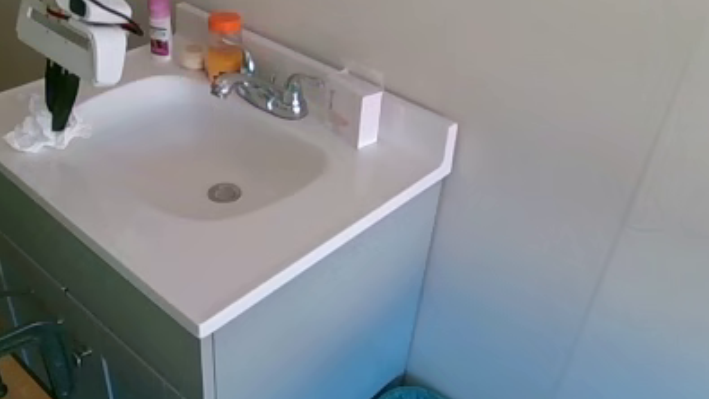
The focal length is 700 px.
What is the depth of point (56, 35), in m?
0.930
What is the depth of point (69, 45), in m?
0.915
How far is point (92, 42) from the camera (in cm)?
87.2
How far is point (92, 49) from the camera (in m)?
0.879
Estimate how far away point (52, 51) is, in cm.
94.0
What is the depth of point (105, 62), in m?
0.884
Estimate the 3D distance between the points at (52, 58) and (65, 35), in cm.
5.1
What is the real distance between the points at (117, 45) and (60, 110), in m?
0.145
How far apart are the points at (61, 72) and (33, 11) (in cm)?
9.7
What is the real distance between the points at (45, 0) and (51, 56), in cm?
8.3
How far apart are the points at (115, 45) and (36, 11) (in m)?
0.153
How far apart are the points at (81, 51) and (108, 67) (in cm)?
4.4
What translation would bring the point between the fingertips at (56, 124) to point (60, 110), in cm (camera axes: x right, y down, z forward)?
1.3, -1.7, -2.3
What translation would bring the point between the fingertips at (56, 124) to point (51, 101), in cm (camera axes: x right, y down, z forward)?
-0.1, -3.0, -1.9
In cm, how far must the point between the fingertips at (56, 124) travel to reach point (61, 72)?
8.3
